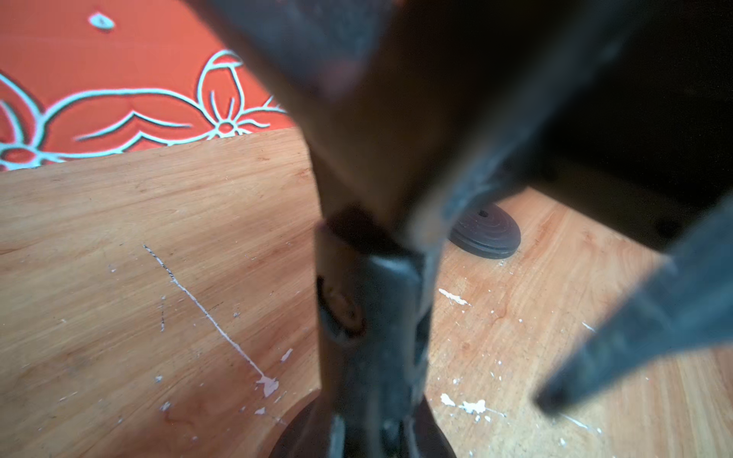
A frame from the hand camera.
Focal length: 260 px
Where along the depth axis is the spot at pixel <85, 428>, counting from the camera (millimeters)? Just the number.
140
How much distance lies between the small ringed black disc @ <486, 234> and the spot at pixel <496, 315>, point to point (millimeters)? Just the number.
99
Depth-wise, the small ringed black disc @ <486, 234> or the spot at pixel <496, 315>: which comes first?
spot at pixel <496, 315>
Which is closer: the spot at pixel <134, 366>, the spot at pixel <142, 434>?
spot at pixel <142, 434>
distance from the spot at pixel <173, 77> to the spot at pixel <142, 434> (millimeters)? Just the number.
376
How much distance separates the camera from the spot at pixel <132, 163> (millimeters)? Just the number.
325
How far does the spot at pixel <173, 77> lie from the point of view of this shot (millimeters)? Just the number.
340
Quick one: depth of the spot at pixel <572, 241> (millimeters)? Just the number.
371
